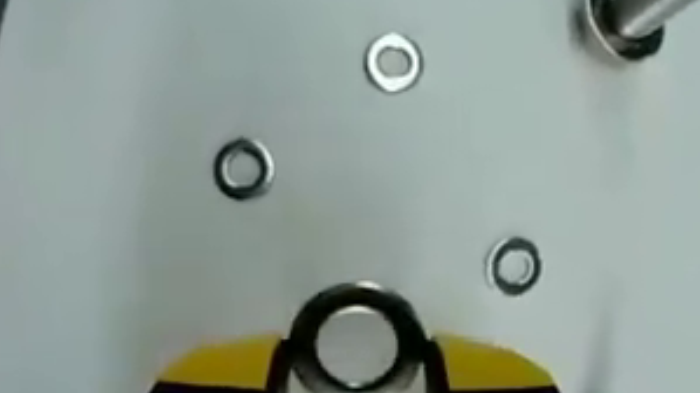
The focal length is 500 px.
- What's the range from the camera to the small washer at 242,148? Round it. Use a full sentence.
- The camera is separated from the small washer at 242,148 by 0.16 m.
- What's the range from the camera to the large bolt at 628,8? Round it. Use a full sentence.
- The camera is separated from the large bolt at 628,8 by 0.14 m.
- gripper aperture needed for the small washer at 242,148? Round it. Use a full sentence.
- Side to side, the width of the small washer at 242,148 is about 0.02 m.
